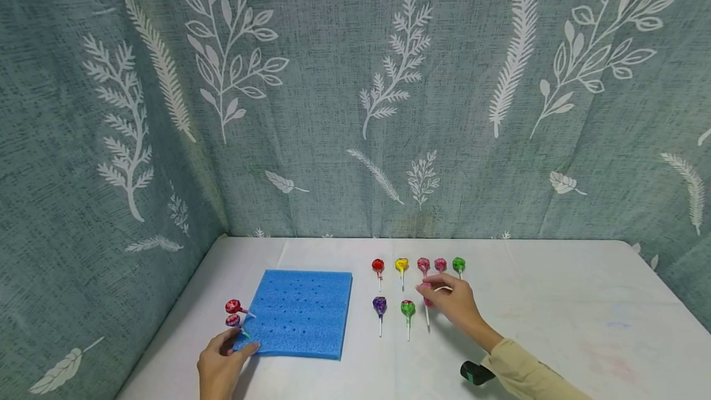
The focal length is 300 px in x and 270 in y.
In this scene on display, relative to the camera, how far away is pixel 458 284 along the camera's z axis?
502 millimetres

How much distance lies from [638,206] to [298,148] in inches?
29.25

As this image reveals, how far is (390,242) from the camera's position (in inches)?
27.70

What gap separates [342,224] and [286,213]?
5.46 inches

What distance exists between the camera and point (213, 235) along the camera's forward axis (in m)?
0.766

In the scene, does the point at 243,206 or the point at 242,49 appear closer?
the point at 242,49

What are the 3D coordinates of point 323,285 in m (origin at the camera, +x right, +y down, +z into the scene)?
(-0.066, 0.195, 0.619)

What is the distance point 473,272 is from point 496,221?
15.5cm

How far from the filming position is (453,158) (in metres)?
0.631

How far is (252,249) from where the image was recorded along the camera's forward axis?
73.9 centimetres

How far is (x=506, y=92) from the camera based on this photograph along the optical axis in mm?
543

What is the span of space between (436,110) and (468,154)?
0.123 meters

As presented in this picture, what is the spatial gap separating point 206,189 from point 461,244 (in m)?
0.610

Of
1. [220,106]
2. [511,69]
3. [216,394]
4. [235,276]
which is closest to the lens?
[216,394]

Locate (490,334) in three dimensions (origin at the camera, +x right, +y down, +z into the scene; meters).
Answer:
(0.202, 0.222, 0.439)

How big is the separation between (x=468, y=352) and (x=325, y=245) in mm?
385

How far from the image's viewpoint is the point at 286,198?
70.9 cm

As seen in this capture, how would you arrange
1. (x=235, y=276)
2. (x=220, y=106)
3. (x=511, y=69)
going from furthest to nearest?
1. (x=235, y=276)
2. (x=220, y=106)
3. (x=511, y=69)

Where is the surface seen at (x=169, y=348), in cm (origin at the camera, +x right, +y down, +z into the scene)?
(-33.1, 29.4, 53.8)

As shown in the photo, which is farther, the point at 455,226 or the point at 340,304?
the point at 455,226

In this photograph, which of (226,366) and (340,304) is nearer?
(226,366)

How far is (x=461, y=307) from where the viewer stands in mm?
466

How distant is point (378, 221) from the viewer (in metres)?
0.720
